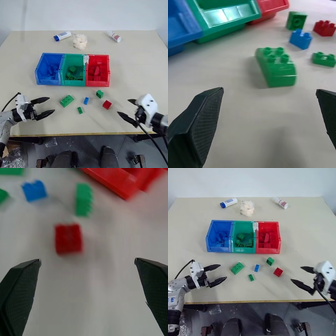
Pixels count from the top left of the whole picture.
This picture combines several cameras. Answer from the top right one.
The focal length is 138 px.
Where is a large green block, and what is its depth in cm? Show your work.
Location: (275, 66)
Edges: (262, 72), (290, 60)
Apparent span = sqrt((290 - 262)**2 + (72 - 60)**2) = 30 px
Actual span ~ 3.5 cm
Depth = focal length * actual span / apparent span = 138 * 3.5 / 30 = 16.1 cm
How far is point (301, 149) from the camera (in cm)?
9.7
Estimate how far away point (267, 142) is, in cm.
10.1
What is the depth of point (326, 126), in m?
0.085
